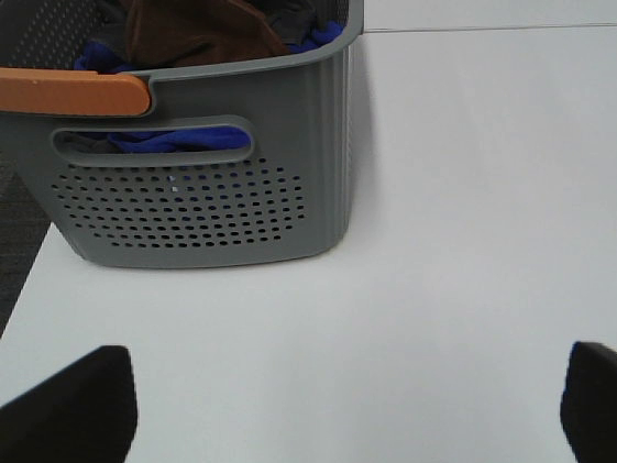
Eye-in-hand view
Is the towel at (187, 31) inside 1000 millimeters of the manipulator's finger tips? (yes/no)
Yes

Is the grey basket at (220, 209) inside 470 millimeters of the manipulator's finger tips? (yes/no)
Yes

